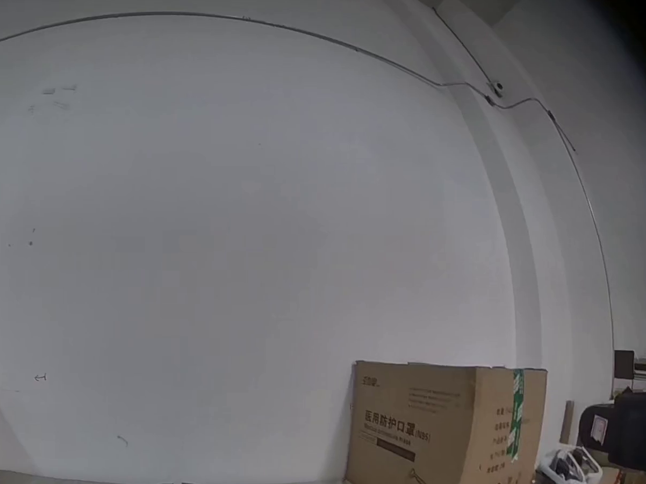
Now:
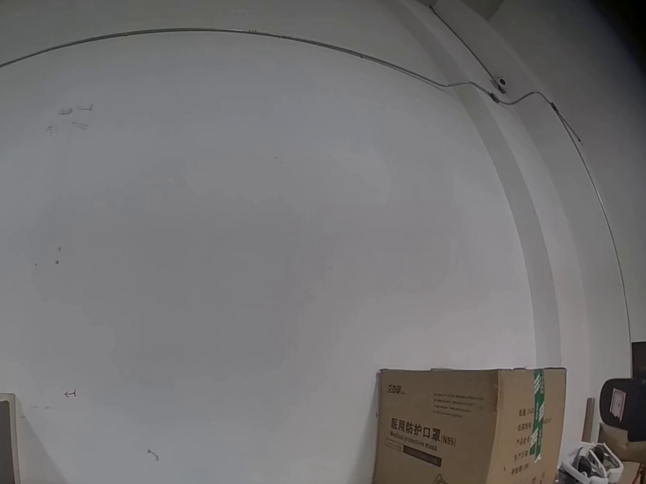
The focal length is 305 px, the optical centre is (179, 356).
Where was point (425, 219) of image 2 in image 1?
[409, 213]
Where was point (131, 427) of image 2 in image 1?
[101, 412]
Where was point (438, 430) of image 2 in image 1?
[413, 425]
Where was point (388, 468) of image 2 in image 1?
[361, 460]
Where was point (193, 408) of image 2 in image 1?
[164, 394]
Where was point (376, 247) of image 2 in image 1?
[357, 238]
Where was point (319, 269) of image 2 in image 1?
[297, 258]
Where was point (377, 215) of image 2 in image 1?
[359, 205]
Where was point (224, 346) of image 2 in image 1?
[196, 331]
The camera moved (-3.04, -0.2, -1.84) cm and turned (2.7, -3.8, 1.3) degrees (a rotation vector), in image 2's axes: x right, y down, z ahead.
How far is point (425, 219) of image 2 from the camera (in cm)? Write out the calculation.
Same point in image 1: (409, 213)
Lens distortion: too large to triangulate
Depth by eye ≈ 109.8 cm
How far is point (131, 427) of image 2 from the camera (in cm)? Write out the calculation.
Same point in image 1: (101, 412)
Lens distortion: small
Without the rotation = (101, 412) rotated by (-2.7, 3.8, -1.3) degrees = (123, 428)
Parallax in x = 123 − 131 = -8 px, too small to triangulate
Depth by eye ≈ 113.8 cm
